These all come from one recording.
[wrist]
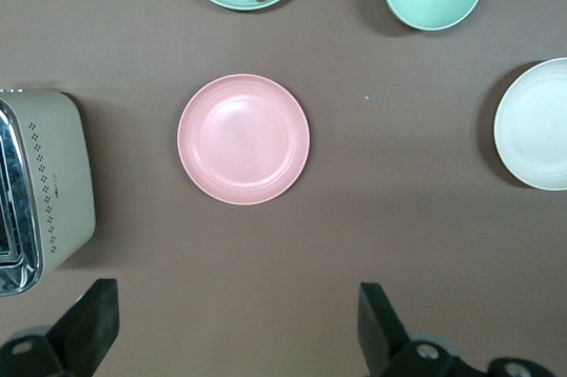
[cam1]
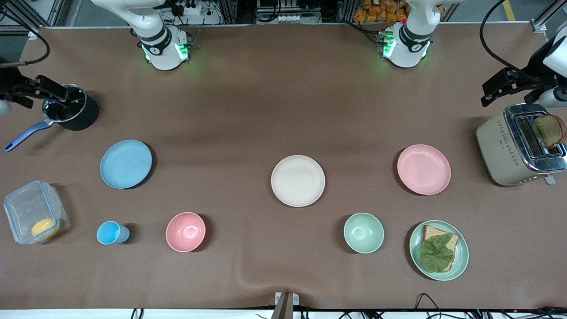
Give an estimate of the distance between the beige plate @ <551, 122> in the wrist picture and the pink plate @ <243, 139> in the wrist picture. About 0.459 m, straight-line.
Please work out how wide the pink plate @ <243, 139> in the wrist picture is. It measures about 0.202 m.
